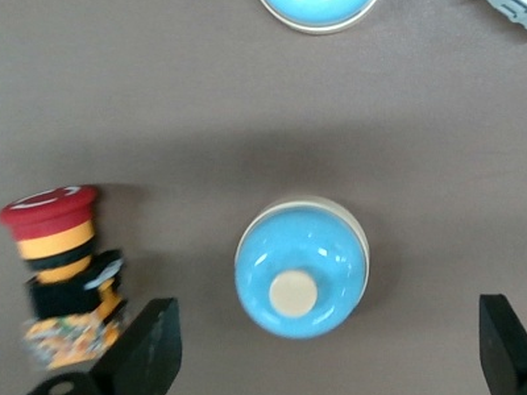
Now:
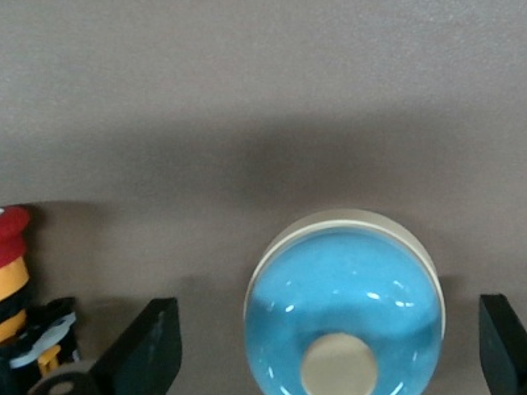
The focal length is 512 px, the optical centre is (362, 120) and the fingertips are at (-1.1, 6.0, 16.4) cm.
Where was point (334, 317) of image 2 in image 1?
[292, 261]
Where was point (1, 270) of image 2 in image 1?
[77, 227]
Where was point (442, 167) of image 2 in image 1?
[372, 169]
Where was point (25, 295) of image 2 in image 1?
[92, 244]
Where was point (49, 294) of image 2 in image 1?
[106, 245]
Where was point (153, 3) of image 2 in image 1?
[180, 52]
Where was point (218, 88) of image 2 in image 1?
[222, 111]
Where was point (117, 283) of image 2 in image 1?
[151, 241]
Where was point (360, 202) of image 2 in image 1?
[317, 190]
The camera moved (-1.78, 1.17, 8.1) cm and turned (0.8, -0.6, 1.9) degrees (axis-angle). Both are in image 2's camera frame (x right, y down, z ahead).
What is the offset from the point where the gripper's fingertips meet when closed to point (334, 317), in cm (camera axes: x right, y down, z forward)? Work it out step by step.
Match in image 1: (292, 261)
Lens distortion: small
With the camera's turn undone = (292, 261) rotated by (-0.8, 0.6, -1.9) degrees = (302, 271)
Shift in y = 271 - 317 = -46 px
Pixels from centre = 271 - 120 = 151 px
Depth = (focal length × move down - pixels from centre × move ahead) / shift = (512 × 1.17 - 151 × 8.1) / (-46) = (599.04 - 1223.1) / (-46) = -624.06 / (-46) = 13.6 cm
Right of the camera = (x - centre x) × depth / focal length = (334 - 362) × 13.6 / 512 = -0.7 cm
Down from the camera = (y - centre y) × depth / focal length = (317 - 120) × 13.6 / 512 = 5.2 cm
From the fingertips = (right, down, depth) - fingertips = (-0.7, 5.2, 13.6) - (-1.1, 6.0, 16.4) = (0.4, -0.8, -2.8) cm
Between the fingers? maybe
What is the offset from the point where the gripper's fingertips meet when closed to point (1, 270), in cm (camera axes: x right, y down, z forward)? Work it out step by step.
Match in image 1: (77, 227)
Lens distortion: small
With the camera's turn undone = (77, 227) rotated by (-0.8, 0.6, -1.9) degrees = (87, 243)
Shift in x = 87 - 1 = 86 px
Pixels from centre = 87 - 362 = -275 px
Depth = (focal length × move right - pixels from centre × move ahead) / shift = (512 × (-1.78) - (-275) × 8.1) / 86 = (-911.36 - (-2227.5)) / 86 = 1316.14 / 86 = 15.3 cm
Right of the camera ≈ -10.9 cm
Down from the camera ≈ 4.6 cm
From the fingertips = (right, down, depth) - fingertips = (-10.9, 4.6, 15.3) - (-1.1, 6.0, 16.4) = (-9.8, -1.4, -1.1) cm
Between the fingers? no
